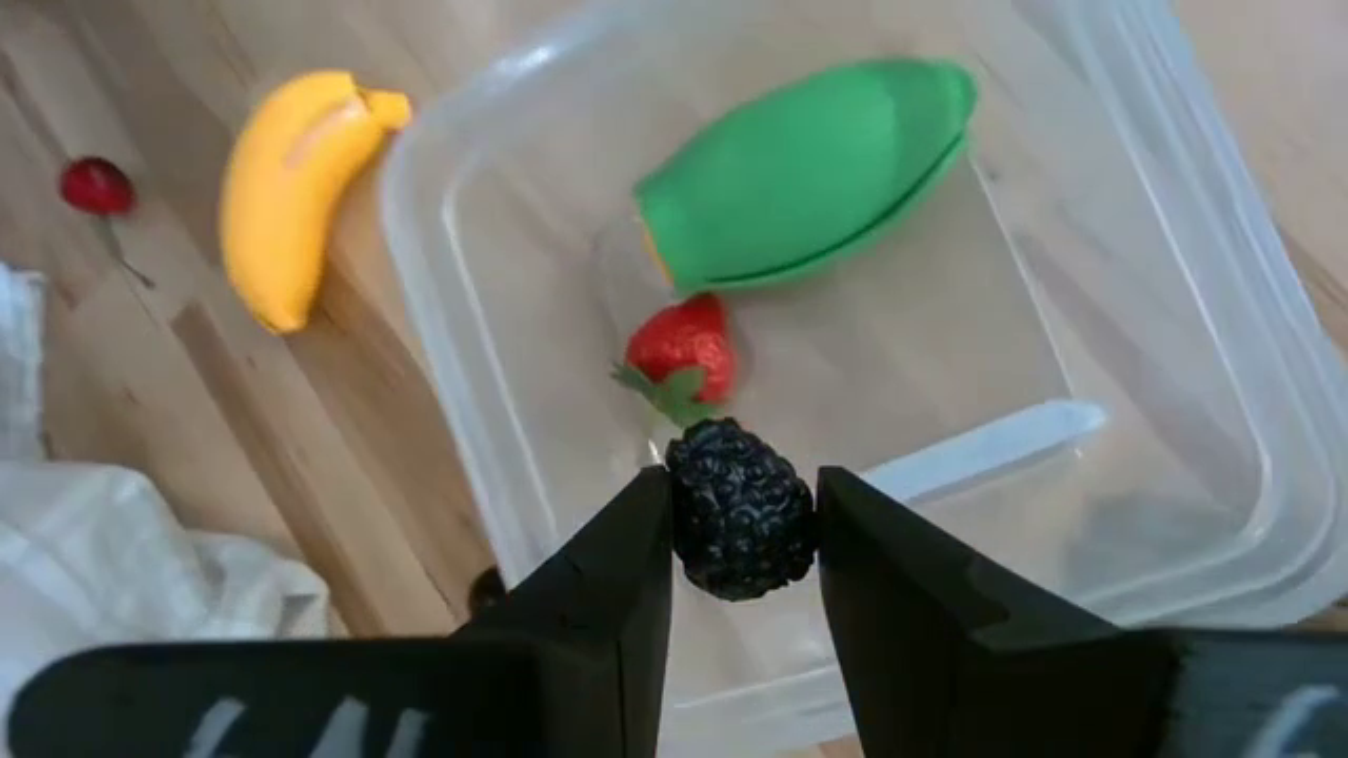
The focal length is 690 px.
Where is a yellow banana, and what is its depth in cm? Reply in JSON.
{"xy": [295, 180], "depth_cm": 23.3}
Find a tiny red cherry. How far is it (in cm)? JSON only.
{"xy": [93, 188], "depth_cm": 27.0}
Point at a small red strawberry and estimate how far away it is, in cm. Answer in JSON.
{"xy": [685, 352], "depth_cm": 18.6}
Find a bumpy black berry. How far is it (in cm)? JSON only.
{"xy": [740, 508], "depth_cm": 9.7}
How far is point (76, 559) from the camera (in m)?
0.24
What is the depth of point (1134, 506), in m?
0.18
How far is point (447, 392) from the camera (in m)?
0.24
